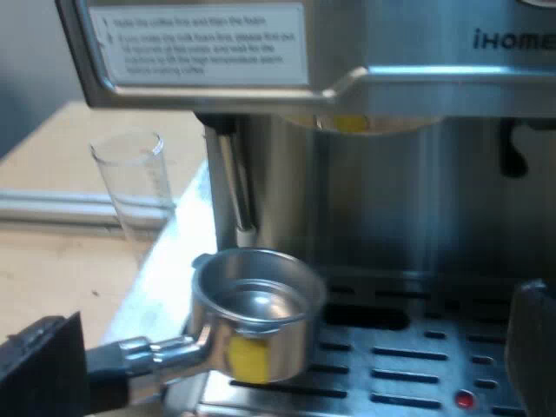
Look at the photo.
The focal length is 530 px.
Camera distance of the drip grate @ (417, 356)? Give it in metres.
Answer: 0.307 metres.
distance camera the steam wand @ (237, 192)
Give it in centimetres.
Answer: 33.4 centimetres.
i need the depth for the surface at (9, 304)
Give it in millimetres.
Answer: 445 millimetres.
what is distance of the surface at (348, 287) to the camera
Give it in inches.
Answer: 13.9 inches.
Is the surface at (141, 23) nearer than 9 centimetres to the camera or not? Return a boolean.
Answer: False
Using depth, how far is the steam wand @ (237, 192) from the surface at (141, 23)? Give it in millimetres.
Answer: 169 millimetres.
